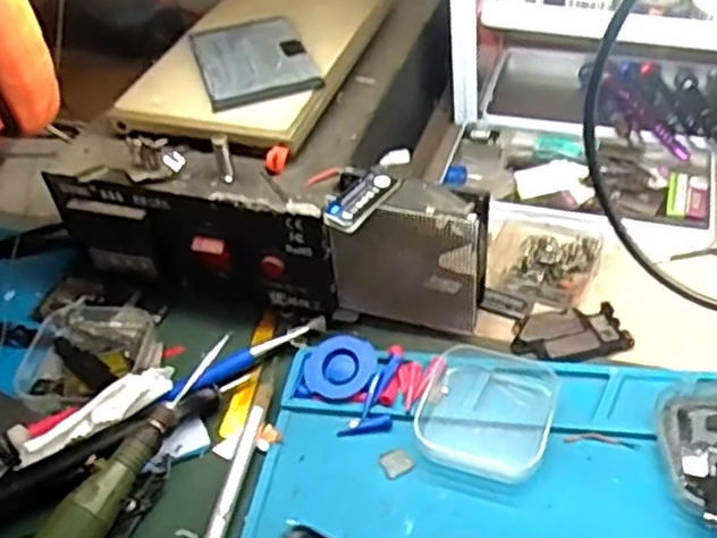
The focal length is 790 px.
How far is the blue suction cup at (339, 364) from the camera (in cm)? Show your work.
Edges: (301, 368), (377, 368)
Physical size ≈ 4.0 cm
Size in the image = 377 - 301 = 76 px
Distance = focal length · physical size / size in the image = 790 · 4.0 / 76 = 41.6 cm
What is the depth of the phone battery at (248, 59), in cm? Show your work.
Edges: (200, 77), (308, 52)
Physical size ≈ 6.6 cm
Size in the image = √((308 - 200)² + (77 - 52)²) = 111 px
Distance = focal length · physical size / size in the image = 790 · 6.6 / 111 = 47.0 cm
